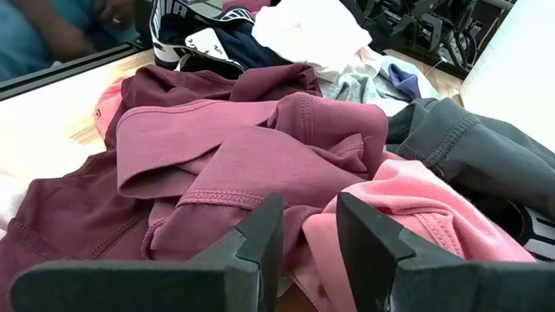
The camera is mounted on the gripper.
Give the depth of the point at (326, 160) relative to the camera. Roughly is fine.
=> Close to 0.15 m.
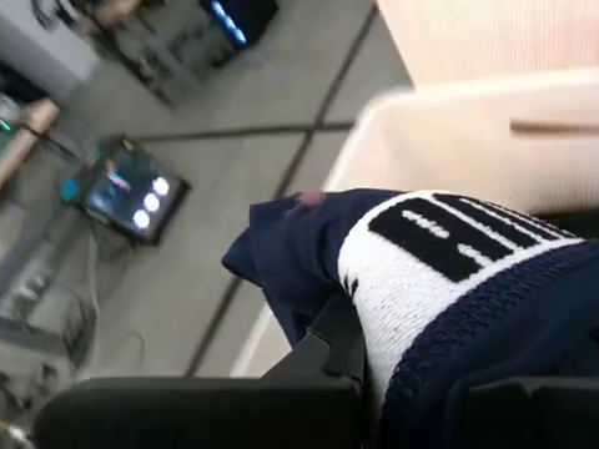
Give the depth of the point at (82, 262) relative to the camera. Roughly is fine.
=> Close to 2.82 m.
